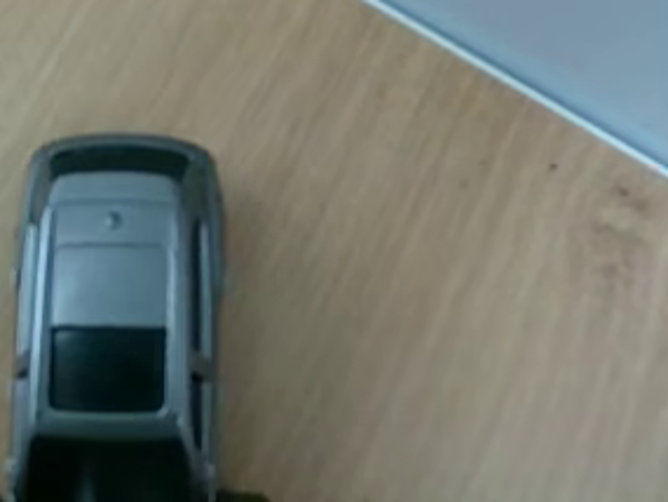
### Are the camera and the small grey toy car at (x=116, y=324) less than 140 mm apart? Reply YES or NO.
YES.

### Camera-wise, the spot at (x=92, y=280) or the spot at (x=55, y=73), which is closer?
The spot at (x=92, y=280).

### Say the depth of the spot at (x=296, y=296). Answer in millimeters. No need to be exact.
123 mm.

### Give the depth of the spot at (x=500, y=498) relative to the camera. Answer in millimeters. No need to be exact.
123 mm.

